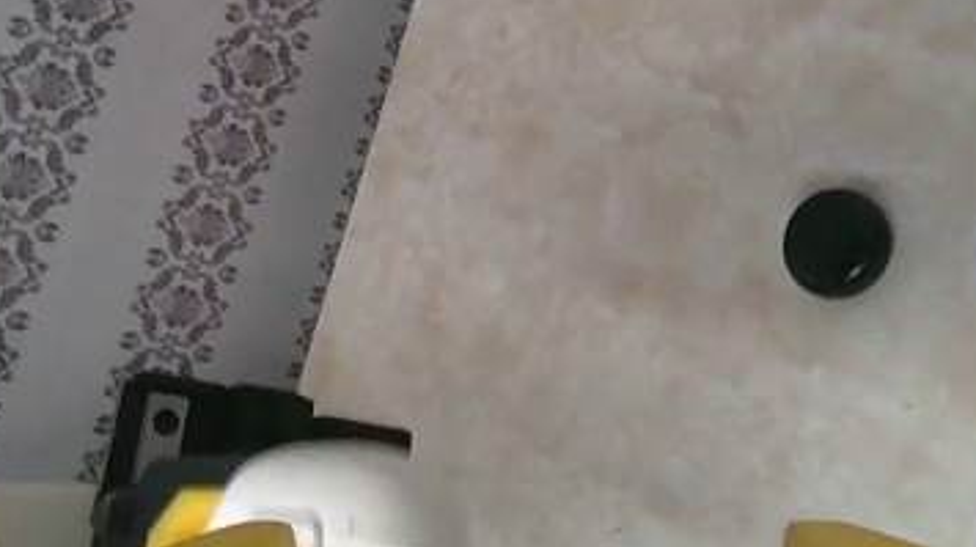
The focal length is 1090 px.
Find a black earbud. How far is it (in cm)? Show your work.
Pixel: (837, 240)
Opposite edges: (782, 244), (892, 244)
Size in the image = 892 - 782 = 110 px
Real size ~ 4.8 cm
Distance = focal length * real size / size in the image = 1090 * 4.8 / 110 = 47.6 cm
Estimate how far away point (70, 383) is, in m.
0.722
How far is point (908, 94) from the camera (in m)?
0.481
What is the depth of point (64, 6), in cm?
69.3
